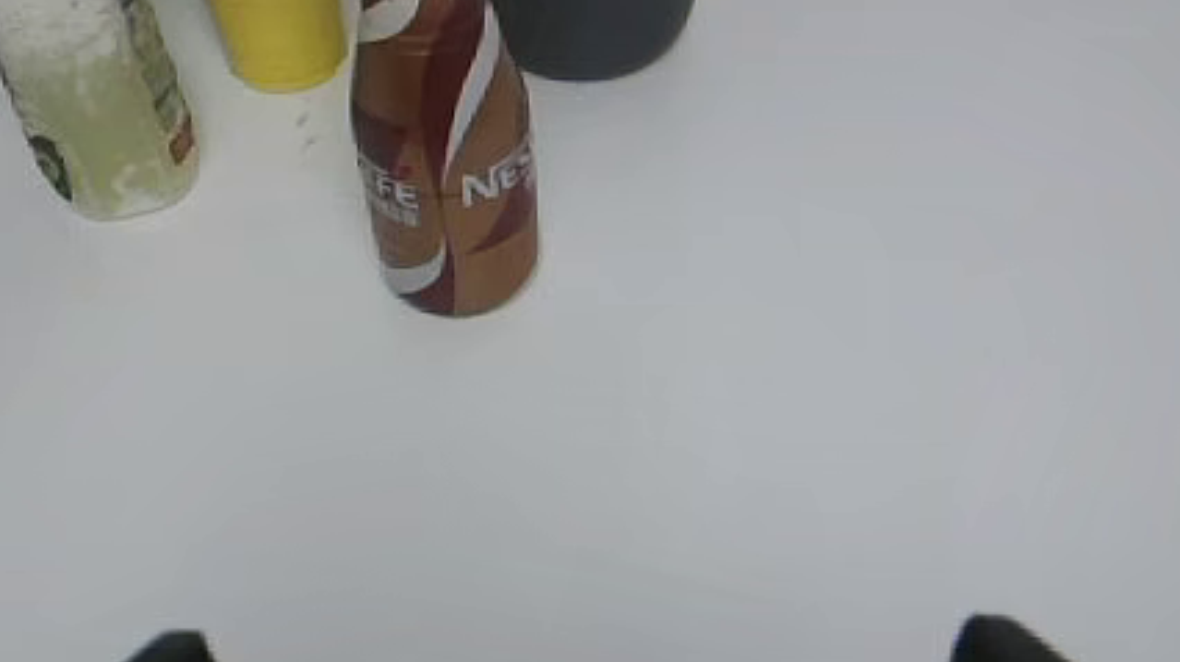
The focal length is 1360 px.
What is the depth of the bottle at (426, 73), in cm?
39.7
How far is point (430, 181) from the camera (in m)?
0.406
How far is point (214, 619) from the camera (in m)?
0.388
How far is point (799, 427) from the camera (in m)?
0.423
